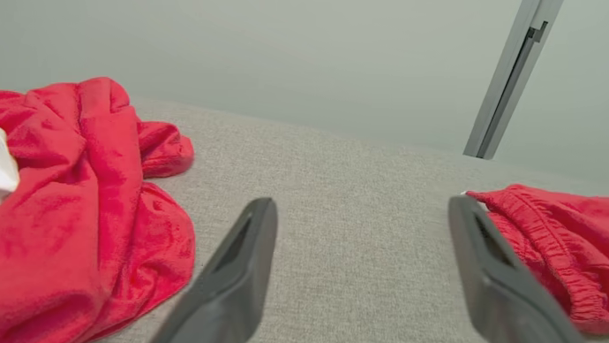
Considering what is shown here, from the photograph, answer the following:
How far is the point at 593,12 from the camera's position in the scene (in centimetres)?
64.7

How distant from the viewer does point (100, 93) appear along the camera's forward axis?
33.9 cm

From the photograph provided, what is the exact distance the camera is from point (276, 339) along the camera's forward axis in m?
0.217

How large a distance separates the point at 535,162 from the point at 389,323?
0.682m

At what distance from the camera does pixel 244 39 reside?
69.1 centimetres

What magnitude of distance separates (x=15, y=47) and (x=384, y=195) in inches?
25.47

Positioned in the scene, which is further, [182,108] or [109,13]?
[109,13]

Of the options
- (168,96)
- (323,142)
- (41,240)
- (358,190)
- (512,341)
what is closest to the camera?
(512,341)

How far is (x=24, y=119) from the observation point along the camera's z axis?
302 millimetres

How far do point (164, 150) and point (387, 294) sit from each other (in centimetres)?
18.1

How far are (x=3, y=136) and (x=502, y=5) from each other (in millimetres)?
664

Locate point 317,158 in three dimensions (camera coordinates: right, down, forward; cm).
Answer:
(1.2, -1.1, 39.1)

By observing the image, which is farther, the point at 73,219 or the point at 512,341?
the point at 73,219

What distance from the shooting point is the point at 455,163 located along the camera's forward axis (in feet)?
1.453

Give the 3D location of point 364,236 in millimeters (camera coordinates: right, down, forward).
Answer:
(41, 45, 294)

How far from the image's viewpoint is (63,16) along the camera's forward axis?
68.4 centimetres

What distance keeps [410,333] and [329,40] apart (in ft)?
1.785

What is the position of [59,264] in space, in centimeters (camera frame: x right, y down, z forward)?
(-9.9, 3.8, 19.0)

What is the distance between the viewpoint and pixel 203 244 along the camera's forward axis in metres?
0.266

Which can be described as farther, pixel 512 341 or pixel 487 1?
pixel 487 1

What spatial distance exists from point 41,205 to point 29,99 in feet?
0.476

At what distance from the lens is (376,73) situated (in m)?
0.708

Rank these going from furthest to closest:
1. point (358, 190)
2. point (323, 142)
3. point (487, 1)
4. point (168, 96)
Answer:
point (168, 96), point (487, 1), point (323, 142), point (358, 190)
